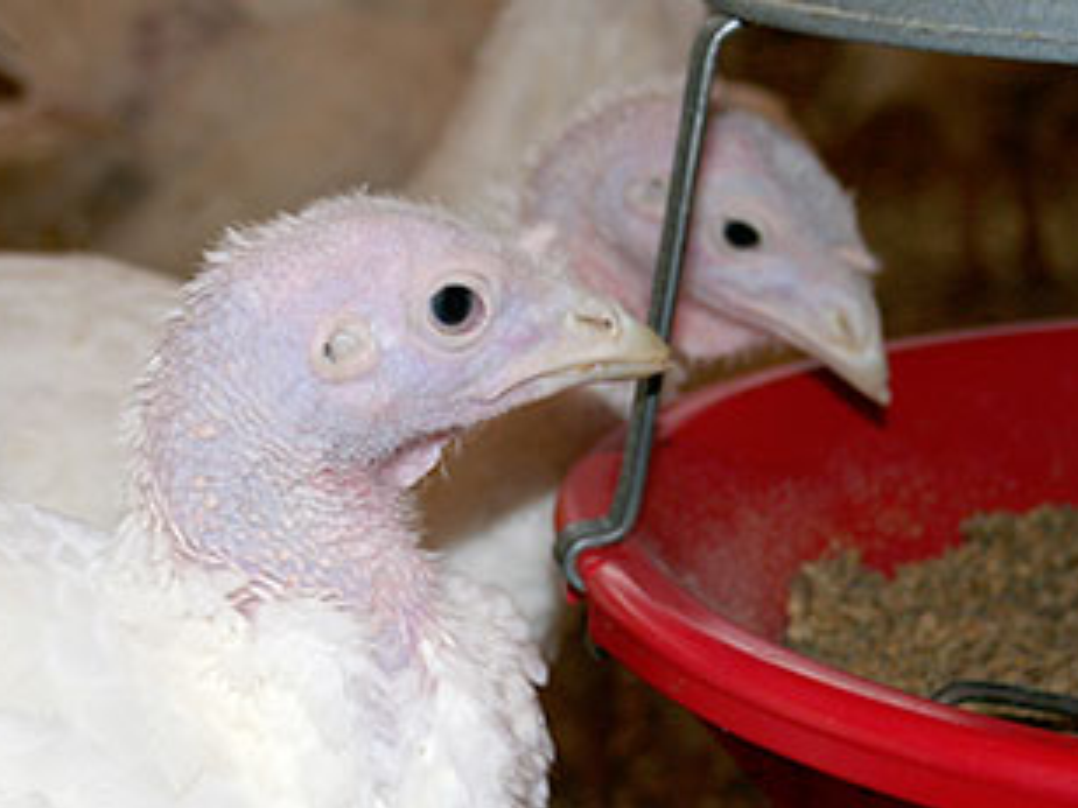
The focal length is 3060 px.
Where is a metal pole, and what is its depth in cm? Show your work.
Position in the image: (659, 313)
Edges: (582, 585), (715, 12)
Apparent size = √((715 − 582)² + (585 − 12)²) = 588 px
Actual size ≈ 17.0 cm
Depth = focal length × actual size ÷ apparent size = 3060 × 17.0 ÷ 588 = 88.5 cm
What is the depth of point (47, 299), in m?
1.182
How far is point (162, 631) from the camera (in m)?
0.867
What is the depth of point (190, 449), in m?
0.869
